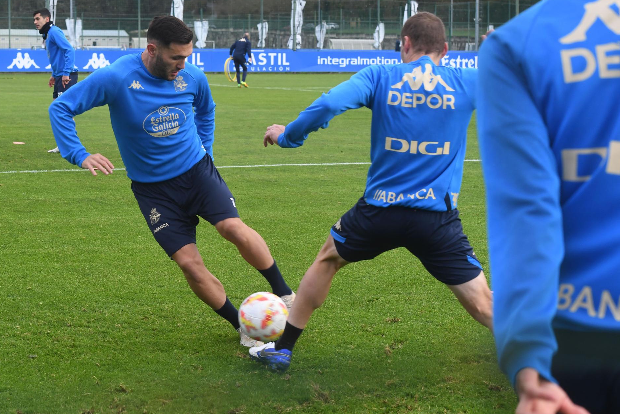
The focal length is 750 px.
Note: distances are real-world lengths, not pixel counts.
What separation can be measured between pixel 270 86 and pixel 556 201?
2817 cm

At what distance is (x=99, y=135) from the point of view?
46.9ft

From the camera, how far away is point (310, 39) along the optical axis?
42508mm

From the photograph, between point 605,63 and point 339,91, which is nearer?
point 605,63

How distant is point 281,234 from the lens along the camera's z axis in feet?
23.8

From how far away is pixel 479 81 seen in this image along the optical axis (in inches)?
55.5

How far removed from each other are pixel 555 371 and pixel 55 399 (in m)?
2.94

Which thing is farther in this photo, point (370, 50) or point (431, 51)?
point (370, 50)

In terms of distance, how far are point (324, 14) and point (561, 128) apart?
42952mm

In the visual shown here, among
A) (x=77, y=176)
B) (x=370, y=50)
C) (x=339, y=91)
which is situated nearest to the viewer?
(x=339, y=91)

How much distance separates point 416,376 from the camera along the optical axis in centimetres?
400

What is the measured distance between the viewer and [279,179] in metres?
10.2

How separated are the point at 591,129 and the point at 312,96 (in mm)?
22898

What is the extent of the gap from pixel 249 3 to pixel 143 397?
4057 cm

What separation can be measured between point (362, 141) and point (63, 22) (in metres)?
30.3

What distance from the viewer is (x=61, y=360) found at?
4.24m

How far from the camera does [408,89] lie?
3.52 metres

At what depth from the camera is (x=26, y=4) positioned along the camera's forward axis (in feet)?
128

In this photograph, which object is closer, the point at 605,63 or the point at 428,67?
the point at 605,63

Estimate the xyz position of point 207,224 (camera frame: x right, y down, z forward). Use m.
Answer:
(-1.08, 0.18, 7.83)

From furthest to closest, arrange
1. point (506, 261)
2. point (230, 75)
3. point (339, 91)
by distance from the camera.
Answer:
point (230, 75), point (339, 91), point (506, 261)

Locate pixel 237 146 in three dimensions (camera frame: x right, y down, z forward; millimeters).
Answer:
(-1263, -1056, 13106)

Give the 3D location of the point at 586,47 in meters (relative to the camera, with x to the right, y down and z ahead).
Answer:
(0.50, -0.29, 1.35)
